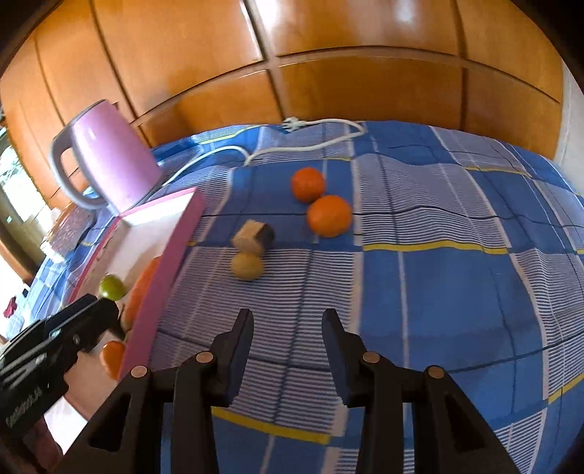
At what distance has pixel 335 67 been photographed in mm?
299

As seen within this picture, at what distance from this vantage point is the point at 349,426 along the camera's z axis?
10.2 centimetres

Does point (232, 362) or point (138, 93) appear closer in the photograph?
point (232, 362)

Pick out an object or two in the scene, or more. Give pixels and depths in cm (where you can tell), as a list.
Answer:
- pink kettle [102, 153]
- yellowish round fruit [247, 266]: 18.6 cm
- pink-rimmed tray [172, 255]: 21.0 cm
- tan chunk [252, 235]: 19.3 cm

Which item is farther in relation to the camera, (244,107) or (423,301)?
(244,107)

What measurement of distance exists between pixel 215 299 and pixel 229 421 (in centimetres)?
10.5

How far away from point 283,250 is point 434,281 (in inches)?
5.45

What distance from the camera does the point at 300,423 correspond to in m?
0.11

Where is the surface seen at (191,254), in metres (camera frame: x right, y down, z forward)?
(-0.106, 0.000, 0.235)

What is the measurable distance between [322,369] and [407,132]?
379mm

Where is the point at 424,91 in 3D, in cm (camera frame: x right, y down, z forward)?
(26.5, -31.4, 28.4)

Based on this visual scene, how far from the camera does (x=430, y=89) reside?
0.28 meters

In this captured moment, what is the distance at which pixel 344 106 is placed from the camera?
14.11 inches

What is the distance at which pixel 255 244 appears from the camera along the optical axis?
193mm

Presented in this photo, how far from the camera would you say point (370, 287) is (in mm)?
165

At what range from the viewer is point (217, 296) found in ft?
0.63

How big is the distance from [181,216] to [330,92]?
35.4 cm

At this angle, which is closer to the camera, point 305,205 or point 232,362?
point 232,362
